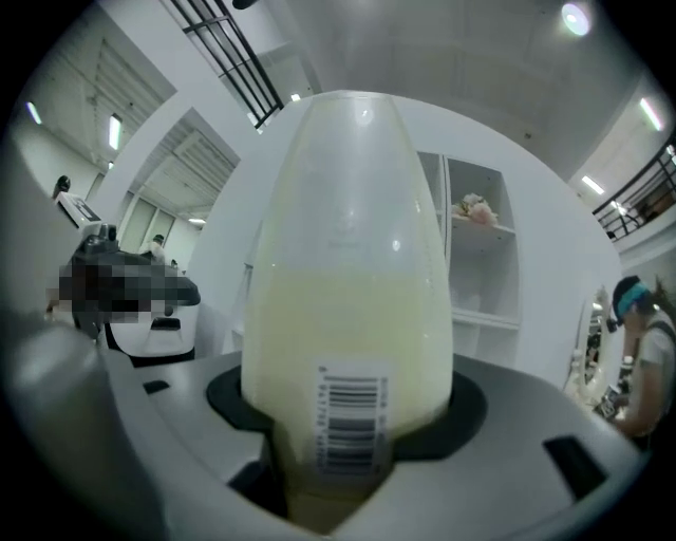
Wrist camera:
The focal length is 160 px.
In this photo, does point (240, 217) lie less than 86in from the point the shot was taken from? Yes
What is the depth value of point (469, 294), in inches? ~21in
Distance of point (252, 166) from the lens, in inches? ~47in
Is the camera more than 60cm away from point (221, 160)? Yes
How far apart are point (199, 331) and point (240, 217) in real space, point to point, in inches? ~34in
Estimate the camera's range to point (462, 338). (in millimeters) ~506mm
